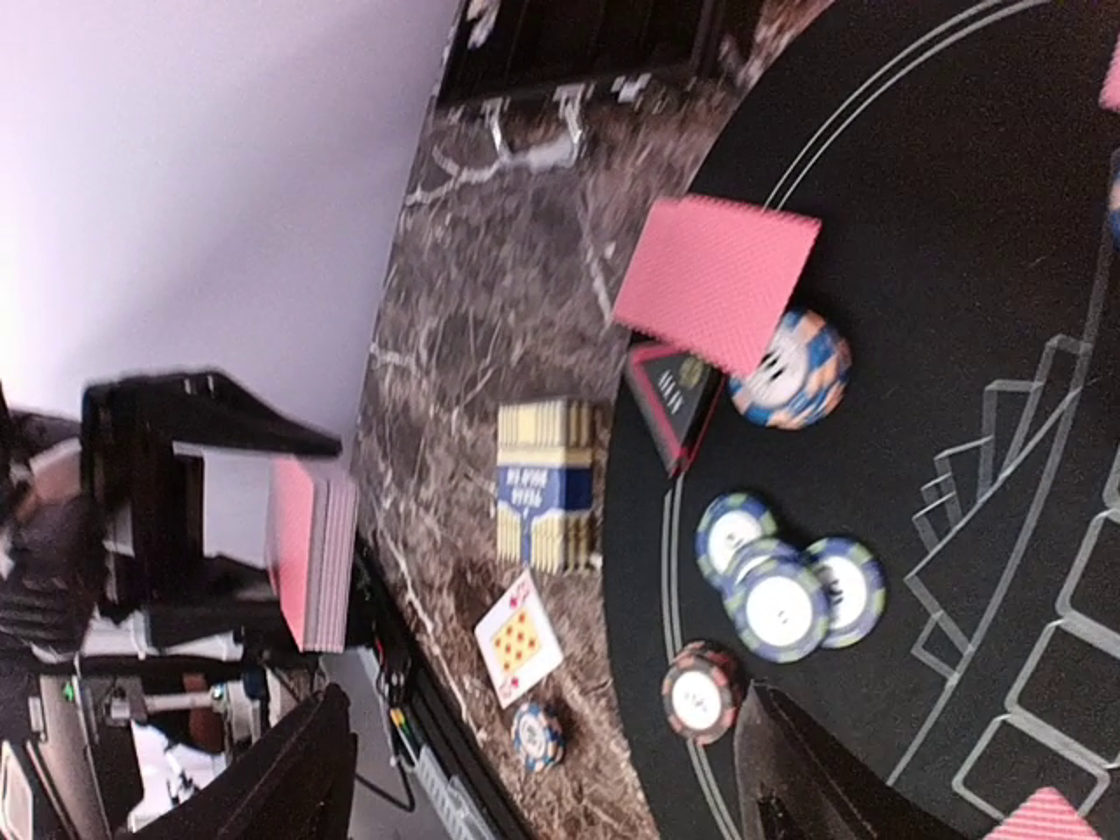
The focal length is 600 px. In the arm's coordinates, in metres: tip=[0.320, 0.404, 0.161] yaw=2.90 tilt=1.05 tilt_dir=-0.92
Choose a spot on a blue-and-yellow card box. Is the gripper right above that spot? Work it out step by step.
Blue-and-yellow card box: at (546, 438)
Where the gripper would land: (883, 602)
Error right in the picture ≈ -0.173 m
Error up in the picture ≈ 0.072 m
Picture right, in the arm's axes = (cos(yaw), sin(yaw)) = (cos(2.90), sin(2.90)) = (-0.971, 0.239)
Picture up, in the arm's axes = (-sin(yaw), cos(yaw)) = (-0.239, -0.971)
Move = error right · picture right + error up · picture up = -0.173 · (-0.971, 0.239) + 0.072 · (-0.239, -0.971) = (0.151, -0.111) m
Goal = tip + move = (0.320, 0.404) + (0.151, -0.111) = (0.471, 0.293) m
Distance to move = √(0.151² + (-0.111)²) = 0.187 m
Lined up (within 0.02 m)? 0.187 ≥ 0.02, so no
